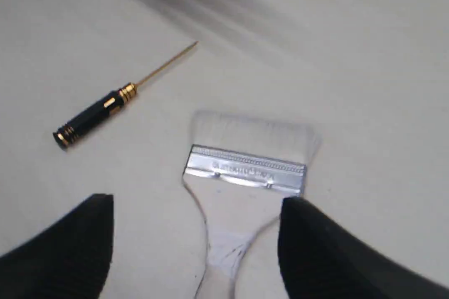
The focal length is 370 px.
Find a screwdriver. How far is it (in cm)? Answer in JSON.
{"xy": [99, 112], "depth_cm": 33.3}
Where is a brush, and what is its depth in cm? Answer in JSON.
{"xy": [244, 168], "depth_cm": 30.2}
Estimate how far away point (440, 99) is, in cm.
31.5
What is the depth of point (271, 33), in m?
0.381
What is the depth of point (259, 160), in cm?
30.4
